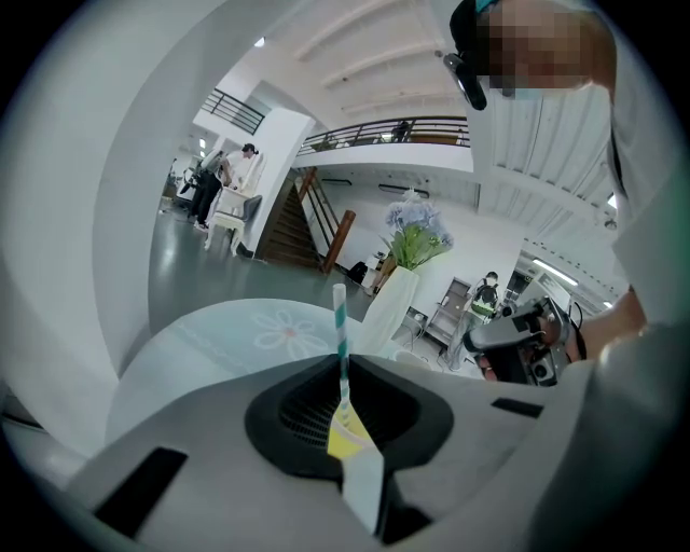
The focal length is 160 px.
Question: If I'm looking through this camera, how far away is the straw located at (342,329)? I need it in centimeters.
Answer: 10.0 cm

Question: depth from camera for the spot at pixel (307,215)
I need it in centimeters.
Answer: 385.0 cm

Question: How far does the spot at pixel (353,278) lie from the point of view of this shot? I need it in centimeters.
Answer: 364.3 cm

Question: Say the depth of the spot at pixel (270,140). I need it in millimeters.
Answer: 2219 mm

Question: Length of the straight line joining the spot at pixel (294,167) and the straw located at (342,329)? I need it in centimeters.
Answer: 546.0 cm

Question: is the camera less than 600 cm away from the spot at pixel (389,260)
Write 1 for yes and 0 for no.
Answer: 1

